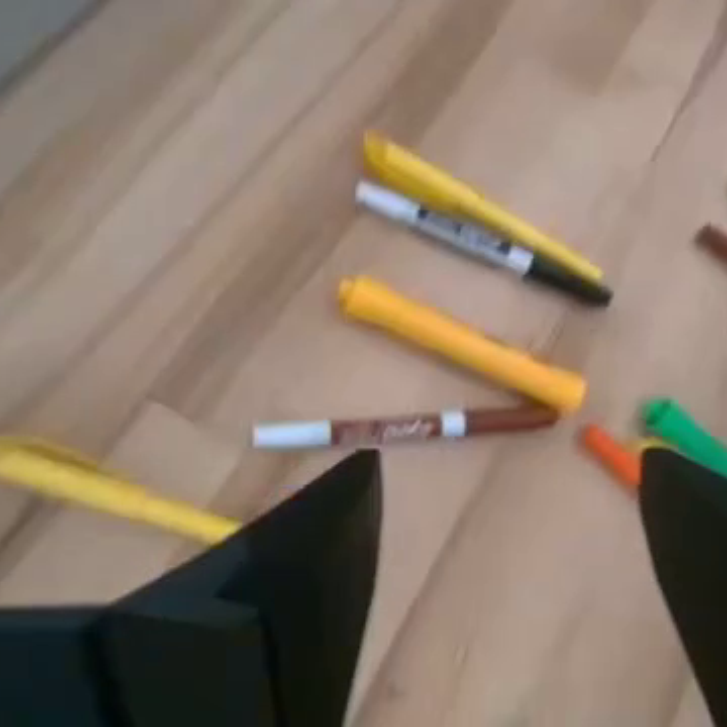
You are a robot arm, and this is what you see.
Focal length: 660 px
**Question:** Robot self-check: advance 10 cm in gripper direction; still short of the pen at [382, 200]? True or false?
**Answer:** true

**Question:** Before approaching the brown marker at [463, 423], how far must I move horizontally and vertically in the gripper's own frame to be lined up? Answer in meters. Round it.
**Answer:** left: 0.01, down: 0.07

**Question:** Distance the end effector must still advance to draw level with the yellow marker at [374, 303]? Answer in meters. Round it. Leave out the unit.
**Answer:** 0.18

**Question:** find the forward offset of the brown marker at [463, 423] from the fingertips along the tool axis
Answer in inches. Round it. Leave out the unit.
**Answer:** 7

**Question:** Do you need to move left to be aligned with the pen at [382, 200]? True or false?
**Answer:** true

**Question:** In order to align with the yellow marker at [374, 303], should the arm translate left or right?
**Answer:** left

